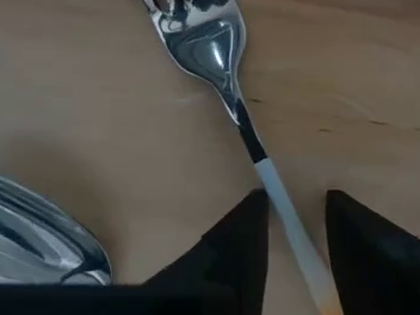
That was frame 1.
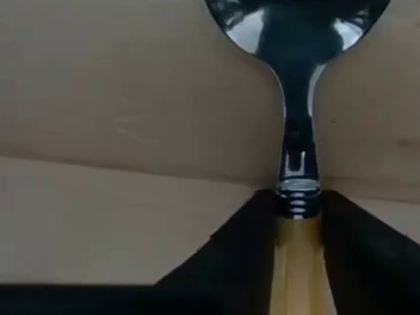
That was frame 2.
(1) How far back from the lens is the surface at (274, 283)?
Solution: 4.0 inches
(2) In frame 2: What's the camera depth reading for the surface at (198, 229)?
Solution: 4.8 inches
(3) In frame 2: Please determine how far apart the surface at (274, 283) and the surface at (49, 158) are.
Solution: 2.9 inches
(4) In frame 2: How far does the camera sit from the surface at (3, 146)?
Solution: 4.7 inches
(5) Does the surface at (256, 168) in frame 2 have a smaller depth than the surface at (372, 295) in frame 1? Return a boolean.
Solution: false
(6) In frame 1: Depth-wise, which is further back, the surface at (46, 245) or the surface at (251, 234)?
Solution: the surface at (46, 245)
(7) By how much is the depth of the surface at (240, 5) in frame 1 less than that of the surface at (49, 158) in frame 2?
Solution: 1.1 inches
